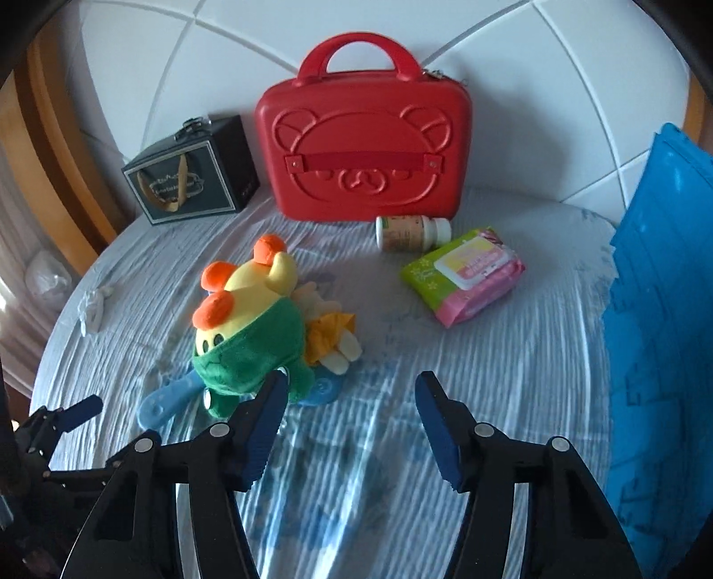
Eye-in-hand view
**Find the distance between the spot at (576, 208) and the camera.**
43.7 cm.

**Distance from the spot at (428, 290) to the spot at (564, 434)?**
23.8 cm or so.

**How far off is the spot at (205, 416) from whoever took this picture?**
26.1 cm, roughly.

**Could you work out the distance between the spot at (293, 147) and the spot at (352, 150)?**
~7.6 cm

